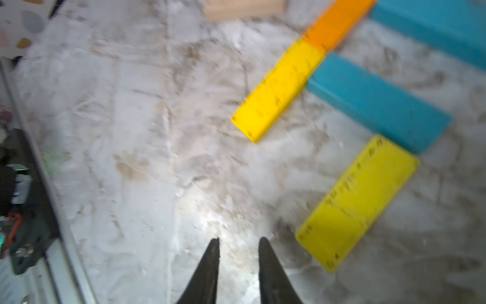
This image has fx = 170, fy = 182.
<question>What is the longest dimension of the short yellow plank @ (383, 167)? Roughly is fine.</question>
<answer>Roughly 89mm.</answer>
